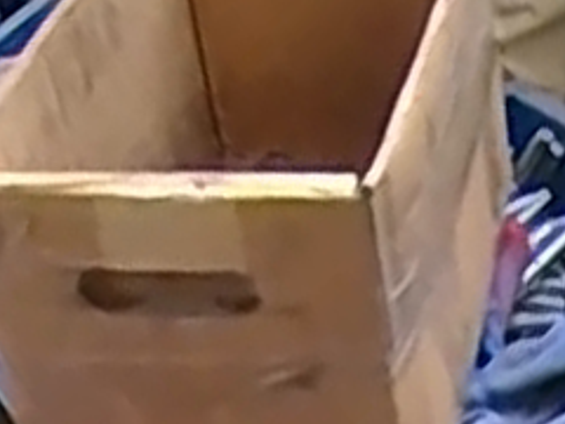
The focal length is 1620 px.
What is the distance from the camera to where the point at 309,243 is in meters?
0.647

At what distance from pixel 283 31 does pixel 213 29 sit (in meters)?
0.043

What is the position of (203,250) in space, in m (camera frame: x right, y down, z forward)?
(-0.032, 0.016, 0.666)

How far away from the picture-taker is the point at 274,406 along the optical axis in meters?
0.701

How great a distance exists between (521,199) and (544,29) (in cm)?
34.6

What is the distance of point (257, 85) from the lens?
0.964 metres

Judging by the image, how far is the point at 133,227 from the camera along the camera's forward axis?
26.27 inches

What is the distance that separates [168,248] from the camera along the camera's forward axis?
0.668 m

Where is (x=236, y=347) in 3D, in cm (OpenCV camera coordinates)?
(-1.9, 5.7, 69.0)

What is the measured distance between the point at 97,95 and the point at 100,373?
0.171 metres

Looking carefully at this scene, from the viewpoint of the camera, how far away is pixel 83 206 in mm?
667

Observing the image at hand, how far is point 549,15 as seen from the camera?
1303mm

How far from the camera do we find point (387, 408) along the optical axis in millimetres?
686

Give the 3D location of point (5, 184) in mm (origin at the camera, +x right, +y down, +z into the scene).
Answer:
(-113, -11, 678)

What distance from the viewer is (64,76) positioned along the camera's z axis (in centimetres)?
79.2
